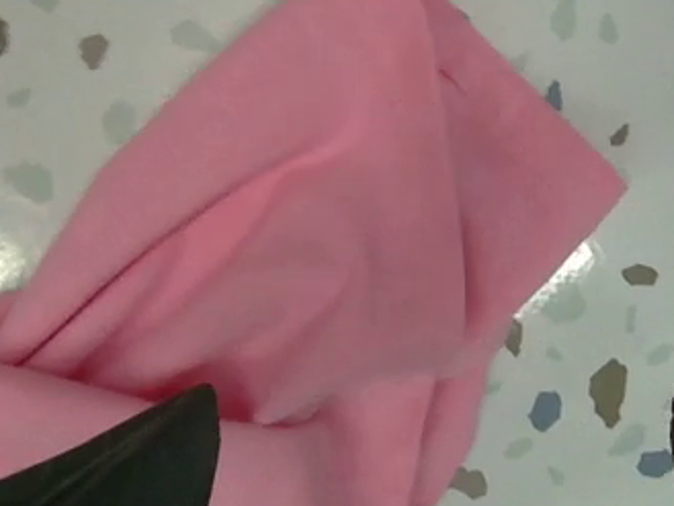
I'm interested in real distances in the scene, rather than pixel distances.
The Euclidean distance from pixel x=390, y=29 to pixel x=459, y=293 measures 0.09 m.
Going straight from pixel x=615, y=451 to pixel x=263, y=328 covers 0.14 m.
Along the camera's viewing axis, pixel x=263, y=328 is 0.27 m out.
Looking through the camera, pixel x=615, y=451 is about 0.29 m away.
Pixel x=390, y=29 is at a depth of 0.26 m.
